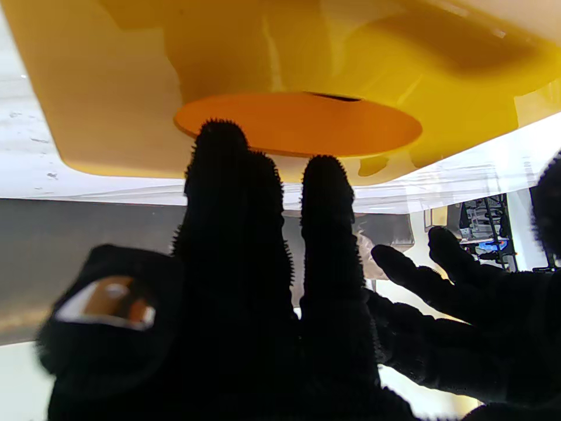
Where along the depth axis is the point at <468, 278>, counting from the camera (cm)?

About 23.2 cm

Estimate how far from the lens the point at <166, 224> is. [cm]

About 50.9 cm

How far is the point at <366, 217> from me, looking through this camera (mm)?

About 821 mm

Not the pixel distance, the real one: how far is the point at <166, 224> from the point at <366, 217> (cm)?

About 50.6 cm

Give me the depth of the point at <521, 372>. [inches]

About 6.9 in

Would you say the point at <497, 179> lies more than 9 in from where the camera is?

Yes

